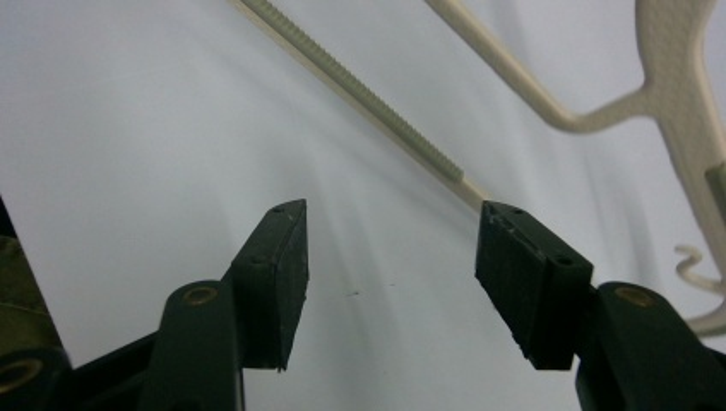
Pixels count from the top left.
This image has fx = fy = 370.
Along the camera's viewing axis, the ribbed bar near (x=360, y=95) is 170 millimetres out.
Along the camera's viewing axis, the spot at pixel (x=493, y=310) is 184 millimetres out.
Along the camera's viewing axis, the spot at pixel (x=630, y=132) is 196 millimetres out.
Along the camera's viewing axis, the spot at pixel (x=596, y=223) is 193 millimetres out.
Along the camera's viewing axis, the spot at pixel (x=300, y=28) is 165 millimetres out.
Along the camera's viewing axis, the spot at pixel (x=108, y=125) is 152 millimetres out.
